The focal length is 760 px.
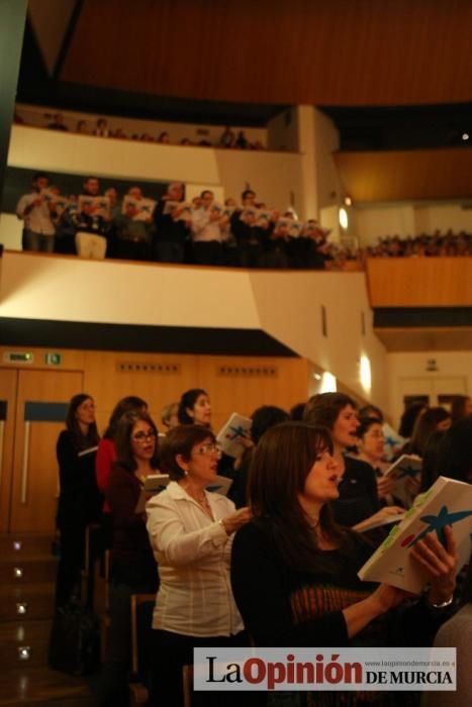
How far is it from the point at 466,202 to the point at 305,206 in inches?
191

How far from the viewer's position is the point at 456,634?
1.50 metres

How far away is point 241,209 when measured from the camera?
356 inches

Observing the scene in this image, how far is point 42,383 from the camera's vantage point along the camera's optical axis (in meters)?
8.86

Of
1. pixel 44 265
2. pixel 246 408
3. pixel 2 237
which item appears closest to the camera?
pixel 44 265

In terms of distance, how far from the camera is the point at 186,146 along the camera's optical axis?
13.4m

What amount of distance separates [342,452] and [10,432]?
6.15 meters

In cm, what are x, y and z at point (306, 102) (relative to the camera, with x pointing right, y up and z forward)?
(138, 489, 1473)

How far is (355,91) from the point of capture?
14.6 meters

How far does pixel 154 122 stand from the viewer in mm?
15031

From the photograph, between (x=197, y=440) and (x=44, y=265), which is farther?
(x=44, y=265)

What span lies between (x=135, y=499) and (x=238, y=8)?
1180 centimetres

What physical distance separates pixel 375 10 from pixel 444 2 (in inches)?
49.1

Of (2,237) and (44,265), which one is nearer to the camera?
(44,265)

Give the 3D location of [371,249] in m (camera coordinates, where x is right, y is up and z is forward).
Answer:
(2.49, 1.91, 13.91)

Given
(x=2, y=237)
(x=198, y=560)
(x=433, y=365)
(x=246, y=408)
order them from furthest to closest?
(x=433, y=365), (x=2, y=237), (x=246, y=408), (x=198, y=560)

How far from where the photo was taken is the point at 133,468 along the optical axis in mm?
3672

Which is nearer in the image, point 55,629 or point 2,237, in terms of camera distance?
point 55,629

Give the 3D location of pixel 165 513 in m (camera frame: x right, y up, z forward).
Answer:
(-0.25, -0.57, 2.70)

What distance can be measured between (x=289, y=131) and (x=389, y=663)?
14.2 metres

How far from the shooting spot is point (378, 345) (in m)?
13.2

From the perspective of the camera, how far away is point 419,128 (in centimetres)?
1620

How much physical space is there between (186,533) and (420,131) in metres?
15.2
